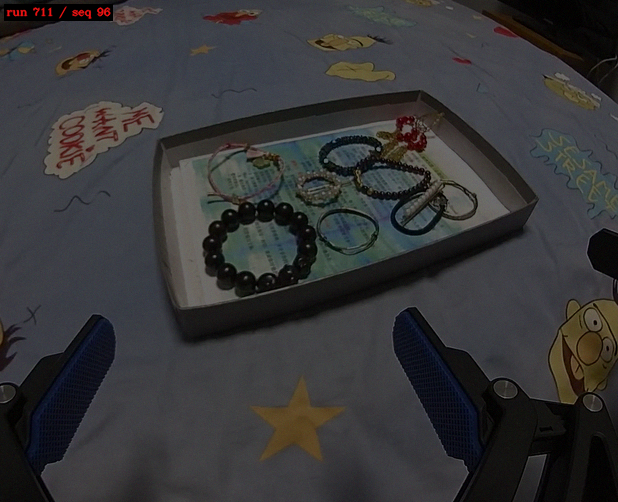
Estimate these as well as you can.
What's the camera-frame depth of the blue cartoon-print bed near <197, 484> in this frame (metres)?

0.159 m

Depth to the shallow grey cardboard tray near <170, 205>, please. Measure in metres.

0.280 m

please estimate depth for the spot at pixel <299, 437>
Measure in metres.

0.185 m

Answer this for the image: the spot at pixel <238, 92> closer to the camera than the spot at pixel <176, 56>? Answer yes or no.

yes

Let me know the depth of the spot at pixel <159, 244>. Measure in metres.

0.221 m

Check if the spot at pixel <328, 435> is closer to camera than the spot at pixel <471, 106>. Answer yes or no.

yes

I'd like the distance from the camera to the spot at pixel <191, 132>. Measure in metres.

0.306 m

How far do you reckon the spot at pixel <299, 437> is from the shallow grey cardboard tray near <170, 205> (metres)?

0.205 m

